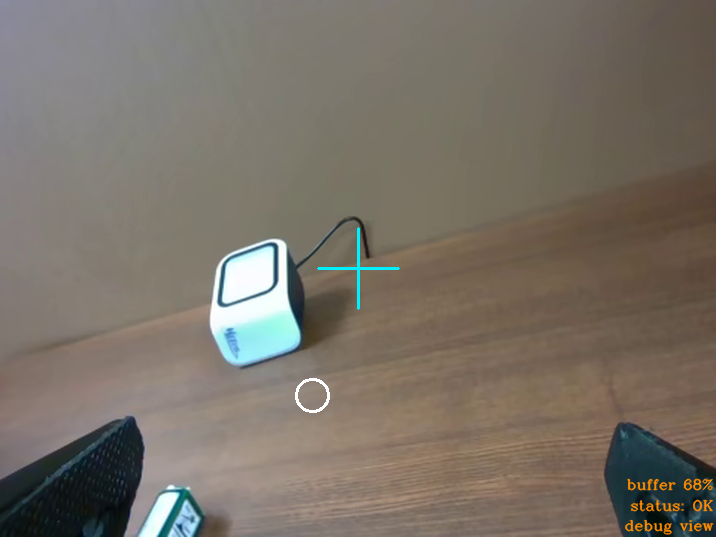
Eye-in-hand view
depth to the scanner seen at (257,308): 49.1 cm
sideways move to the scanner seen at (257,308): 12.1 cm to the left
